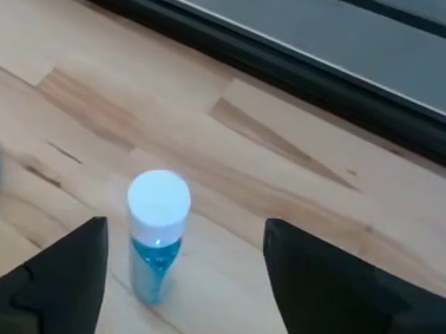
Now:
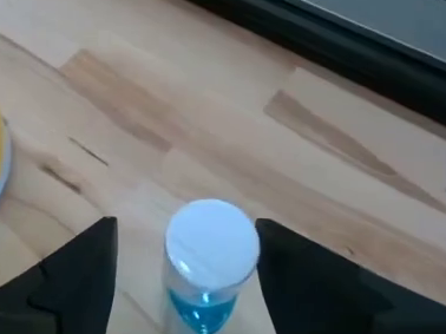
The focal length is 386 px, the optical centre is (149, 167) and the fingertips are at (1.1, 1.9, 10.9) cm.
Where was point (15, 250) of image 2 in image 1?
[8, 237]
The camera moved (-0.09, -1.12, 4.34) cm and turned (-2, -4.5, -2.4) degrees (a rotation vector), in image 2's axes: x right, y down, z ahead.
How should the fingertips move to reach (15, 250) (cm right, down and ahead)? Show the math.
In image 1: (8, 237)
Lens distortion: small
Corrected for the turn = (8, 237) rotated by (2, 4.5, 2.4) degrees = (40, 216)
Shift in y = 216 − 250 = -34 px
Pixels from centre = 216 − 167 = 49 px
Depth = (focal length × move down − pixels from centre × move ahead) ÷ shift = (386 × (-1.12) − 49 × 4.34) ÷ (-34) = (-432.32 − 212.66) ÷ (-34) = -644.98 ÷ (-34) = 19.0 cm
Right of the camera = (x − centre x) × depth ÷ focal length = (15 − 149) × 19.0 ÷ 386 = -6.6 cm
Down from the camera = (y − centre y) × depth ÷ focal length = (250 − 167) × 19.0 ÷ 386 = 4.1 cm
Offset = (right, down, depth) − fingertips = (-6.6, 4.1, 19.0) − (1.1, 1.9, 10.9) = (-7.7, 2.2, 8.1) cm
Is that point where the fingertips would close? no
